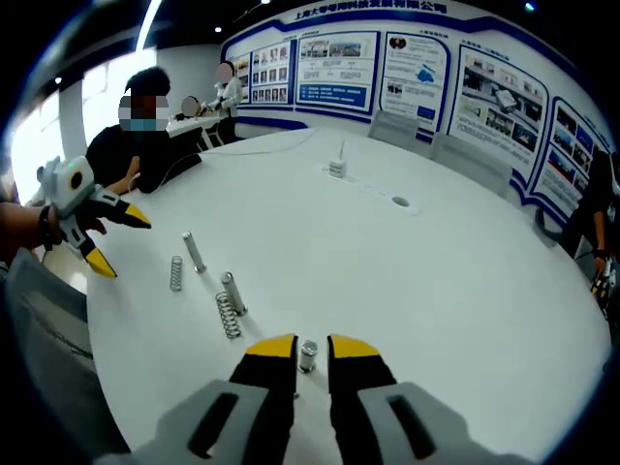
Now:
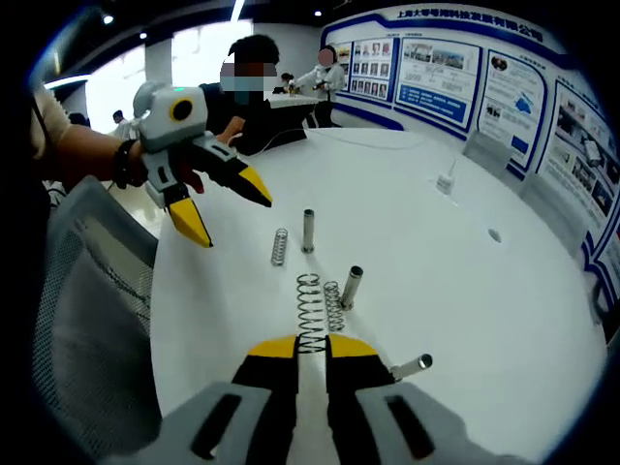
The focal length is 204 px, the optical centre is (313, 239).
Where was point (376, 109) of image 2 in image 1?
[278, 114]
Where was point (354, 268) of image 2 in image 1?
[225, 275]
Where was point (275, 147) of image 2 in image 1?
[173, 178]
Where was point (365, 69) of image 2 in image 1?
[264, 77]
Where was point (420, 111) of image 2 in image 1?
[321, 106]
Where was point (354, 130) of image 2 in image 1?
[250, 140]
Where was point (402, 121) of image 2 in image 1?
[304, 119]
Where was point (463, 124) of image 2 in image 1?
[365, 108]
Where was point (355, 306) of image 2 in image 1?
[248, 310]
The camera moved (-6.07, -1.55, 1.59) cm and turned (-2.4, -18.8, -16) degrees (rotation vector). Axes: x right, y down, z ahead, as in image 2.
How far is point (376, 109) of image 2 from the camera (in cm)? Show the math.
In image 1: (278, 114)
Lens distortion: too large to triangulate
Estimated depth: about 256.0 cm
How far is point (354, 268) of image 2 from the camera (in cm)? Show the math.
In image 1: (225, 275)
Lens distortion: too large to triangulate
Estimated depth: about 16.7 cm
